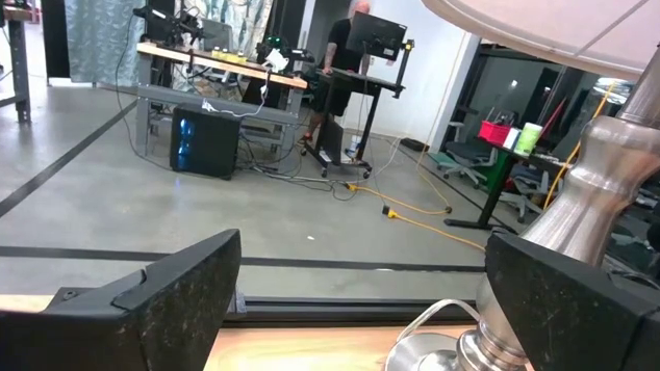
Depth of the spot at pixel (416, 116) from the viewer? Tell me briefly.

Maybe 3.75 metres.

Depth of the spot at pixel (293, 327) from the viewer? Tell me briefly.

Maybe 0.31 metres.

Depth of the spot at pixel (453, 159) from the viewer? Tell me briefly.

Maybe 3.54 metres.

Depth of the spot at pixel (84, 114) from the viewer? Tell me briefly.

Maybe 2.62 metres.

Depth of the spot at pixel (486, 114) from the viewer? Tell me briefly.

Maybe 3.44 metres.

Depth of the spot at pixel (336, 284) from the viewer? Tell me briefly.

Maybe 1.39 metres.

